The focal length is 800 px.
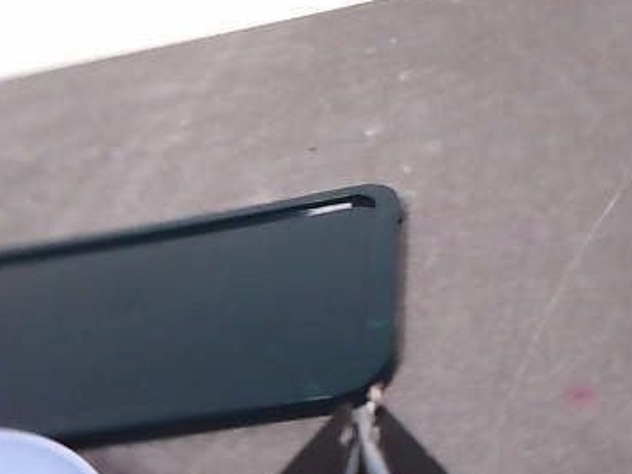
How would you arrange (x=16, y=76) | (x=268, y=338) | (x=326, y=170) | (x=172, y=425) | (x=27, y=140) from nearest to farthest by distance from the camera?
(x=172, y=425) < (x=268, y=338) < (x=326, y=170) < (x=27, y=140) < (x=16, y=76)

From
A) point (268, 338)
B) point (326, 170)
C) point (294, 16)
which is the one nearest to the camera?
point (268, 338)

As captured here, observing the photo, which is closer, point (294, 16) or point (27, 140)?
point (27, 140)

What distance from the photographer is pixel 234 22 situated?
786 mm

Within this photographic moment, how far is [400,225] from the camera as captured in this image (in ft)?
1.32

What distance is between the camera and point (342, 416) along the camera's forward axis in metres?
0.12

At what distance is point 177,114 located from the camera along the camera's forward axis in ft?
2.07

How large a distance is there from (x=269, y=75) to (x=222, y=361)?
14.27 inches

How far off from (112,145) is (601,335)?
41.4cm

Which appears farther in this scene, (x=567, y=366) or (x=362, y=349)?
(x=362, y=349)

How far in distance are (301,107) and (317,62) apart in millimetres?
83

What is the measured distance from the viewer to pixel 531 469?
259 mm

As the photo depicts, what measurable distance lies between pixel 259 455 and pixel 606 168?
0.23 m

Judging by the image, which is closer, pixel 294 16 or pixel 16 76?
pixel 294 16

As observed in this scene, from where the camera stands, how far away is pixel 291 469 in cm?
10.3

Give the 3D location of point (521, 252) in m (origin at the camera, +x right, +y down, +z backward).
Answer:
(0.094, 0.007, -0.360)

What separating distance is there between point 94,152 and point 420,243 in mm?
312

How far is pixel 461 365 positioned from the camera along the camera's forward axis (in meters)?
0.31

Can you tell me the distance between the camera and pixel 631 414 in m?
0.27

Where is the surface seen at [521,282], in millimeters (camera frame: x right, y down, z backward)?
(89, 20, -342)

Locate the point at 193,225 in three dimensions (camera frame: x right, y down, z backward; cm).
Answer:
(-6.8, -0.6, -44.8)

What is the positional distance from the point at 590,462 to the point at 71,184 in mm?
417

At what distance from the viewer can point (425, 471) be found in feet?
0.34
